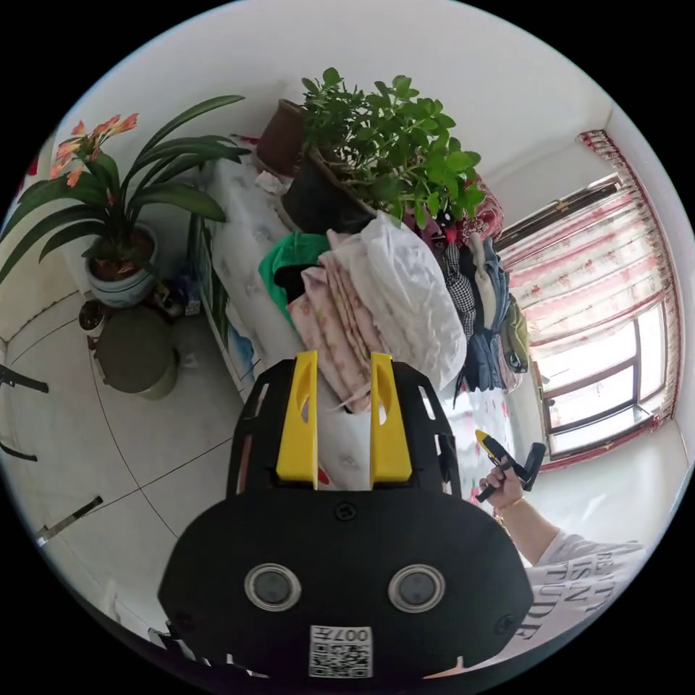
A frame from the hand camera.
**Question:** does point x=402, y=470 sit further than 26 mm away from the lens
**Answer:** Yes.

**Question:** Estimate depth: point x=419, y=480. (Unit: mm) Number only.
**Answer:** 59

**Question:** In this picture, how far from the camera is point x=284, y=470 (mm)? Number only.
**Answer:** 61

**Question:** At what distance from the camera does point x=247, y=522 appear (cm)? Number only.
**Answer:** 4.0

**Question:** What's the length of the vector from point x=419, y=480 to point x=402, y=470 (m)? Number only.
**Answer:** 0.007

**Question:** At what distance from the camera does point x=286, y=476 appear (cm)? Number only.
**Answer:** 6.0

